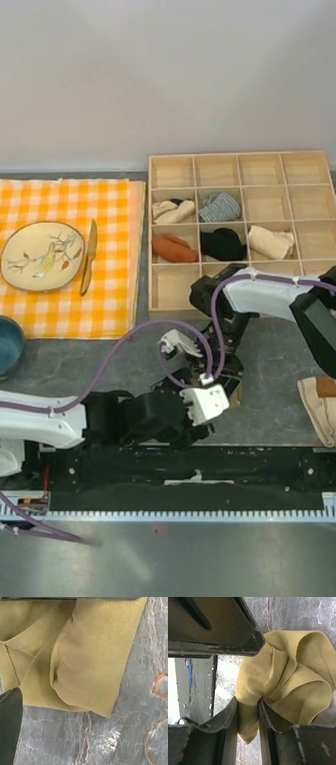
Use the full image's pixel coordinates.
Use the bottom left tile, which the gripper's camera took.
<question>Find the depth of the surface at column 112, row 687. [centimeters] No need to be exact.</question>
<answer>~17cm.</answer>
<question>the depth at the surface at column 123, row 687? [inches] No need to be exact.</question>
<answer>~7in.</answer>
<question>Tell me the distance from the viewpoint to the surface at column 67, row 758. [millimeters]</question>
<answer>~198mm.</answer>
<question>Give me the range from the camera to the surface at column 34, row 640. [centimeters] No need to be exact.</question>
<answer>~19cm.</answer>
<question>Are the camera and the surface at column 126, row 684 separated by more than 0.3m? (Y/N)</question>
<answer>N.</answer>
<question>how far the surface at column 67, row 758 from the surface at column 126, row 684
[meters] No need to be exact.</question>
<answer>~0.06m.</answer>
